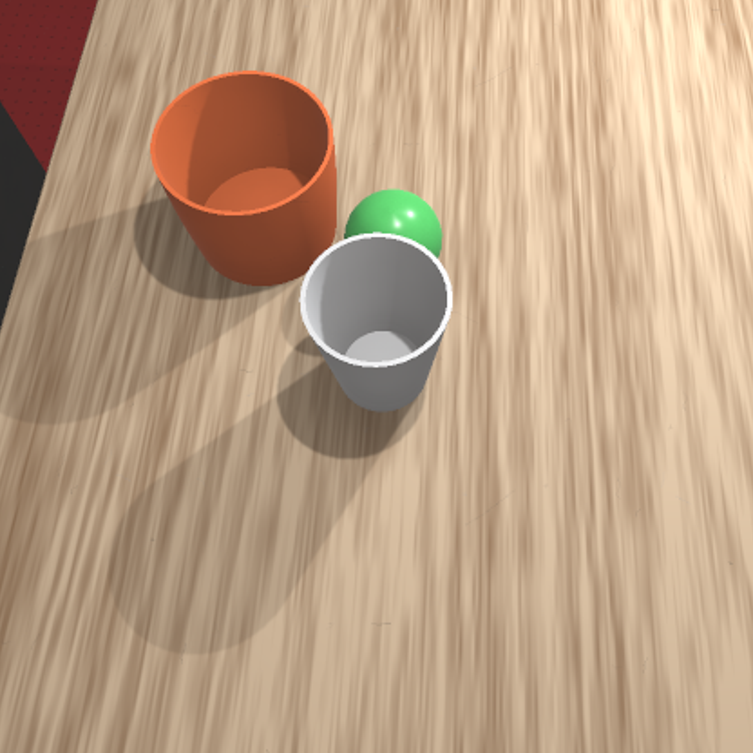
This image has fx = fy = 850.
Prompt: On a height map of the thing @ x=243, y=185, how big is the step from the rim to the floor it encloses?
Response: 92 millimeters.

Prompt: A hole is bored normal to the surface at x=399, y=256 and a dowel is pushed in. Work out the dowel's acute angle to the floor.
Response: 8 degrees.

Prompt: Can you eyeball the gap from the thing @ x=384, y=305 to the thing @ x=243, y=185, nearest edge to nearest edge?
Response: 44 millimeters.

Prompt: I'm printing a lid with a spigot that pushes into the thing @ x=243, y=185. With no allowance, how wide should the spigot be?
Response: 108 millimeters.

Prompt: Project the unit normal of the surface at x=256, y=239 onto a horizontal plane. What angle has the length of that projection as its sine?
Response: 87 degrees.

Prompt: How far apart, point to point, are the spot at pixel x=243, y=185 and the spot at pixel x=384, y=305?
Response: 160 millimeters.

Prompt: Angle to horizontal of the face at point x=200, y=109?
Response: 88 degrees.

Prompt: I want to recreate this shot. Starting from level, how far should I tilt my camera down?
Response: 67 degrees.

